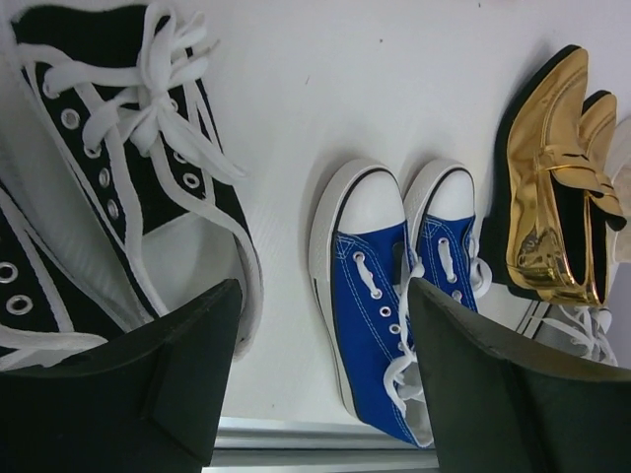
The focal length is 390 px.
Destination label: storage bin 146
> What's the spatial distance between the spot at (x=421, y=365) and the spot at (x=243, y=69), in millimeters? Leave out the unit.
231
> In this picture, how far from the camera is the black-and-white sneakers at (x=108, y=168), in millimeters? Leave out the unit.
162
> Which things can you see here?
Black sneakers, blue sneakers, gold shoes and dark gripper fingers
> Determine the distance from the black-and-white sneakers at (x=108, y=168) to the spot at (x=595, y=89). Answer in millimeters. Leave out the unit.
662
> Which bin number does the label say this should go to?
Bin 146
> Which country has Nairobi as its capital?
Kenya
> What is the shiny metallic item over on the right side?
A gold shoe
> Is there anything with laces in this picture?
Yes, there is
